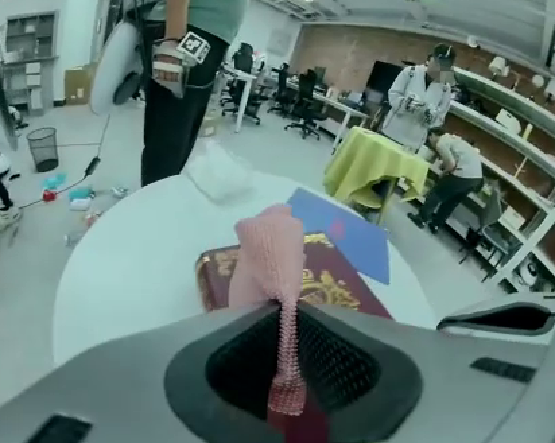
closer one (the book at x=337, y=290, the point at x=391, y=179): book at x=337, y=290
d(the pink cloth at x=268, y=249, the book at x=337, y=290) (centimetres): 12.2
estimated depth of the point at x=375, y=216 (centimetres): 178.1
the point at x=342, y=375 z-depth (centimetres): 7.0
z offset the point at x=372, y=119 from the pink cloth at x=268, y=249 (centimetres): 288.7
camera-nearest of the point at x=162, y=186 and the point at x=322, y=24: point at x=162, y=186
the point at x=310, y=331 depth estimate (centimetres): 9.3
